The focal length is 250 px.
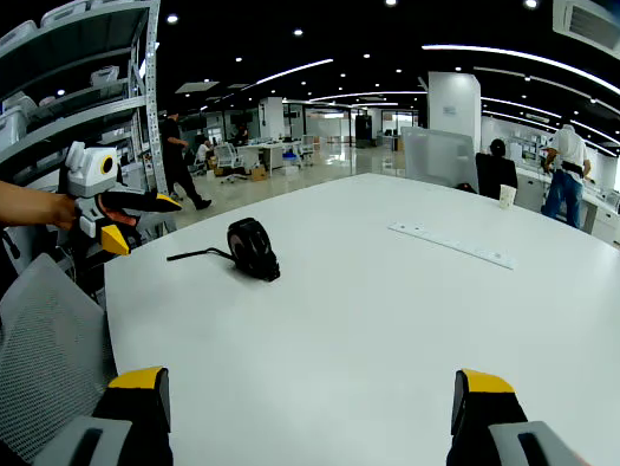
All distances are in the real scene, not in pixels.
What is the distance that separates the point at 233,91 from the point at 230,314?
20.850ft

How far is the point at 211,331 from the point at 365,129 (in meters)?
5.644

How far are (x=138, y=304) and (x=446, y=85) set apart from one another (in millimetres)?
5780

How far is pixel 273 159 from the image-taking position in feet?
16.549

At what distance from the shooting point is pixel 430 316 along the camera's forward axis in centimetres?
27.8

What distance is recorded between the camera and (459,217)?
0.588m

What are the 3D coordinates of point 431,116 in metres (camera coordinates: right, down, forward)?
(2.510, -2.471, 4.366)

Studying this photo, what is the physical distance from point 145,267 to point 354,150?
5249 millimetres

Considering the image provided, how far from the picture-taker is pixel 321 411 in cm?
17.9

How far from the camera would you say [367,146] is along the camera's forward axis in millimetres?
5228

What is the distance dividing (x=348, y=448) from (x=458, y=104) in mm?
5641

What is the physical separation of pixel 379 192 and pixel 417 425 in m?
0.736

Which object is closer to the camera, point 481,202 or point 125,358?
point 125,358

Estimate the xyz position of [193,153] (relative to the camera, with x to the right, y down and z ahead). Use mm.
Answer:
(-2866, -1996, 5457)

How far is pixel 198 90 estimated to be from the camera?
4.822 meters

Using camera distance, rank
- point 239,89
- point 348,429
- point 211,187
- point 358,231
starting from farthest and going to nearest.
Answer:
point 239,89
point 211,187
point 358,231
point 348,429

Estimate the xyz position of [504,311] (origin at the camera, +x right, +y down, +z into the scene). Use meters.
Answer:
(0.276, 0.106, 0.260)

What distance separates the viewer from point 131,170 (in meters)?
0.998

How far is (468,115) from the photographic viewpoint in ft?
12.939

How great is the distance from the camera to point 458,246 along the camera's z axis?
0.440 meters

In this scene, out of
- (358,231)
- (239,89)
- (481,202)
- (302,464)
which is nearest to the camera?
(302,464)

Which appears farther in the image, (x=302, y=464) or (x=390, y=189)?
(x=390, y=189)

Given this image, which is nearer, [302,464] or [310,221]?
[302,464]
